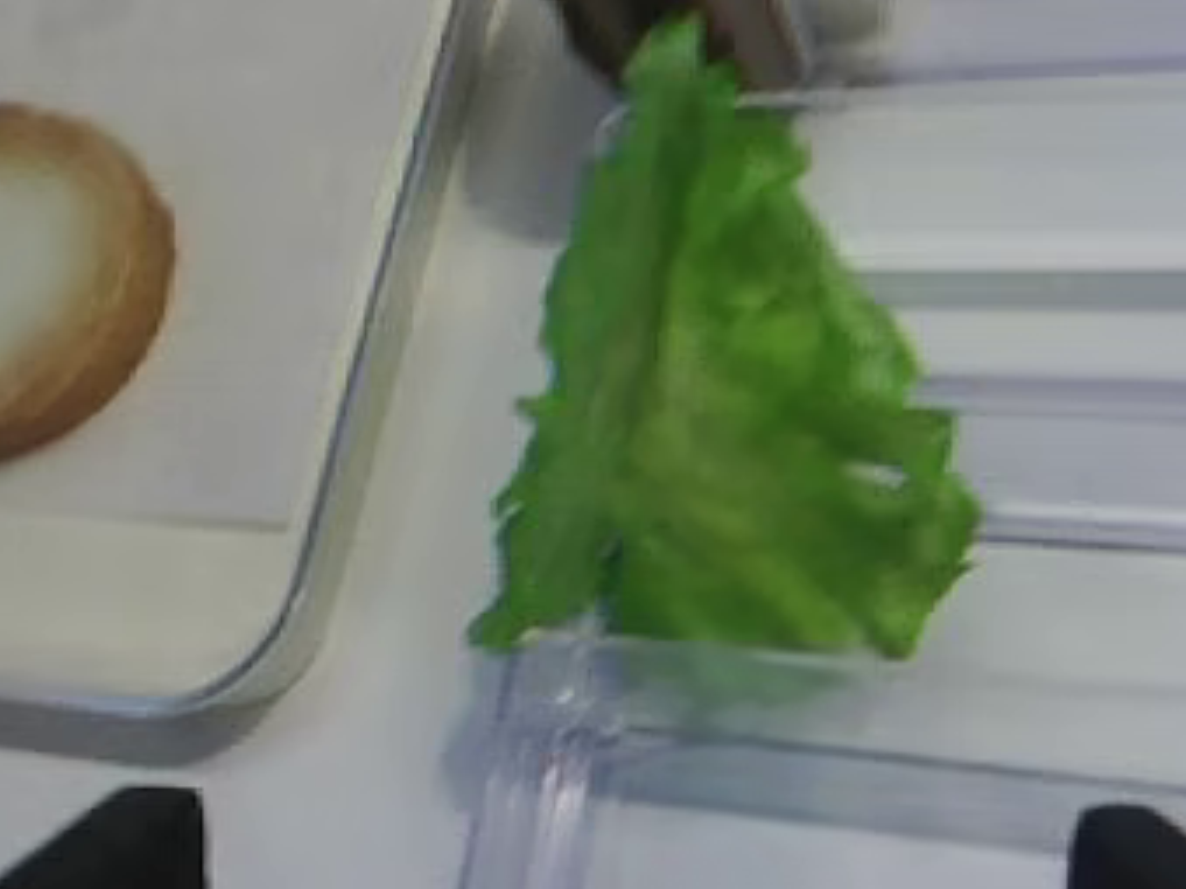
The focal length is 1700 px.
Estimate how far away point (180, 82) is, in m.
0.44
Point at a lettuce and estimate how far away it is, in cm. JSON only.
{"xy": [732, 477], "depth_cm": 28.7}
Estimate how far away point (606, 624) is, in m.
0.33
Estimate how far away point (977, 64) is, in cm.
37.2
